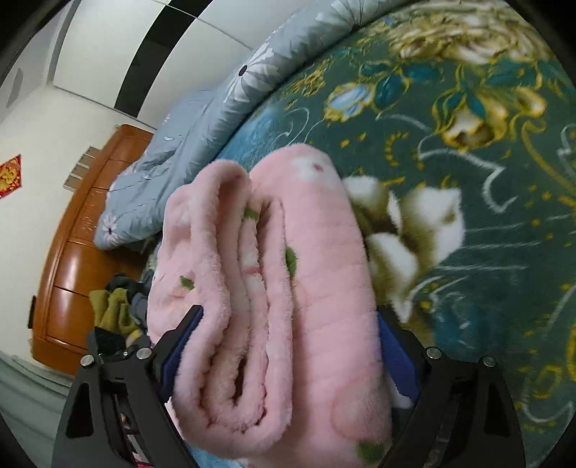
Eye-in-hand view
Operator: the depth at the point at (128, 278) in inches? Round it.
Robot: 23 inches
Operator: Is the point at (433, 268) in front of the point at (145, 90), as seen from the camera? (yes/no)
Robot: yes
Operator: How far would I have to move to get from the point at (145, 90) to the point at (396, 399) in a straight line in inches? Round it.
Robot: 85 inches
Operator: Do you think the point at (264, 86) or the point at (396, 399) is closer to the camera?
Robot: the point at (396, 399)
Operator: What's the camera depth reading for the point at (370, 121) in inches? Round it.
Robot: 7 inches
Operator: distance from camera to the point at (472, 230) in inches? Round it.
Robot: 3 inches
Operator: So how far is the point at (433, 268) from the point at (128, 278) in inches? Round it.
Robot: 31 inches
